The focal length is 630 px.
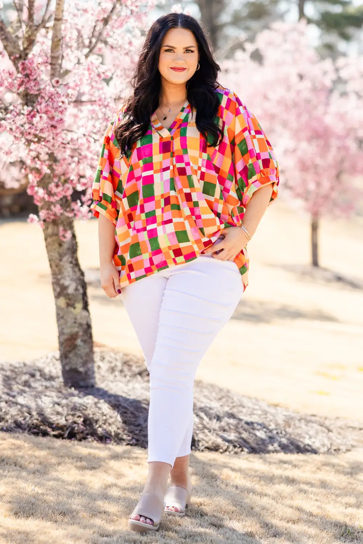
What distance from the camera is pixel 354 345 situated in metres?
8.48

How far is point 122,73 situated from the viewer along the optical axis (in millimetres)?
4875

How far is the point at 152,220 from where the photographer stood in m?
2.52

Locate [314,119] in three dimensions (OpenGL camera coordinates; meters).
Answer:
(3.43, 3.92, -16.22)

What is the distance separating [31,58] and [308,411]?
3.24 meters

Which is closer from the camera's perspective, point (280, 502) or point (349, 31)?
point (280, 502)

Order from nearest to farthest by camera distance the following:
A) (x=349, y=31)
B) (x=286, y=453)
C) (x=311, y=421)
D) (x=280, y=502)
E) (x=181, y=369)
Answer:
(x=181, y=369) < (x=280, y=502) < (x=286, y=453) < (x=311, y=421) < (x=349, y=31)

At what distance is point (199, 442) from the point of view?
3.81m

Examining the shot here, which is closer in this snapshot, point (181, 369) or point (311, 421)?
point (181, 369)

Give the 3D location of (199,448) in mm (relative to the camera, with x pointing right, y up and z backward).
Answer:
(104, -1048, -3738)

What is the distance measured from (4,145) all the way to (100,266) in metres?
1.83

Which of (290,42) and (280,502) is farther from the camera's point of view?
(290,42)

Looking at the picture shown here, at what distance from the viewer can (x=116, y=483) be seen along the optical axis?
2.93 meters

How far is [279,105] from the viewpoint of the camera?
16438 millimetres

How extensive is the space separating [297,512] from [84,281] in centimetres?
243

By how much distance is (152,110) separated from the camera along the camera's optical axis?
262cm

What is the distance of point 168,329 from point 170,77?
3.35 ft

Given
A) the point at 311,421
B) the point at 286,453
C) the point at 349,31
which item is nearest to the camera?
the point at 286,453

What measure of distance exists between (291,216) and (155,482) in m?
20.6

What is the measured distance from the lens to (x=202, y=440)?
12.6 feet

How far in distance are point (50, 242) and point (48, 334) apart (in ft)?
9.33

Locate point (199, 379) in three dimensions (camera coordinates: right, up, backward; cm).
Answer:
(16, -94, -553)

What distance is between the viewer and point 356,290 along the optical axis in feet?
50.8
